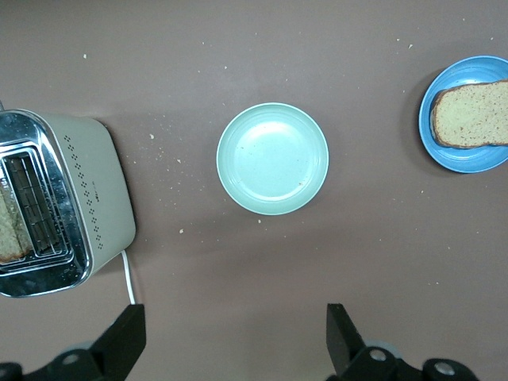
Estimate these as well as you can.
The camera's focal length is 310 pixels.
(1) To spot the toaster near the end of an edge-to-edge sweep of the photo, should the sweep begin at the left or right edge?
Solution: Right
(2) If someone wants to set a spoon beside the toaster on the side opposite the gripper, which side, right or left, in the camera's view should they use?
Solution: Left
